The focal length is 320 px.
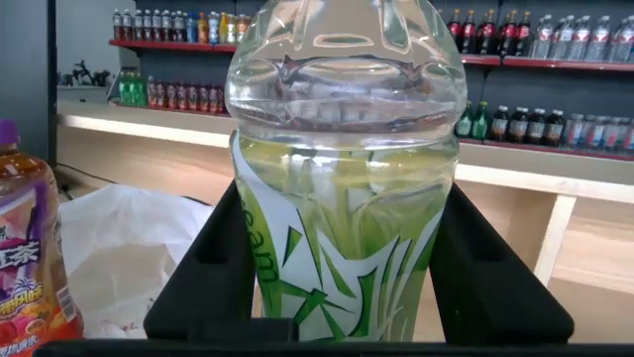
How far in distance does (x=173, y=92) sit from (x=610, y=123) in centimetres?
239.0

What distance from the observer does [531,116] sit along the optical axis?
1777mm

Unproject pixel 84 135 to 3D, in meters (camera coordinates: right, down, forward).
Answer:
(-0.496, -0.092, 0.706)

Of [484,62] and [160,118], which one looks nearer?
[160,118]

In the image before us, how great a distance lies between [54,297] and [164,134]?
292 mm

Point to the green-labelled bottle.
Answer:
[341, 198]

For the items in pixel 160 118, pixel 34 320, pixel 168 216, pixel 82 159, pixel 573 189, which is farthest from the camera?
pixel 82 159

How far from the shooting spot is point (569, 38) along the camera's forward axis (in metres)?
1.614

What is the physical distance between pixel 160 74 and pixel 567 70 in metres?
2.419

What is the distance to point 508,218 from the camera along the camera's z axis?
1.609ft

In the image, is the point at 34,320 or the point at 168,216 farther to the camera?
the point at 168,216

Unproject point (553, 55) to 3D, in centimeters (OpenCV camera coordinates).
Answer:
(122.0, -62.8, 166.4)

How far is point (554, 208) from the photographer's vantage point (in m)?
0.392

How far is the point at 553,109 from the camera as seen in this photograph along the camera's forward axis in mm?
1812

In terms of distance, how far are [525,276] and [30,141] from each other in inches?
27.24

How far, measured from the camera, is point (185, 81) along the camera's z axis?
2180 mm

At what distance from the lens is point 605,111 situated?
5.718 ft

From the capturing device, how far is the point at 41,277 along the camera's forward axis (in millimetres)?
278
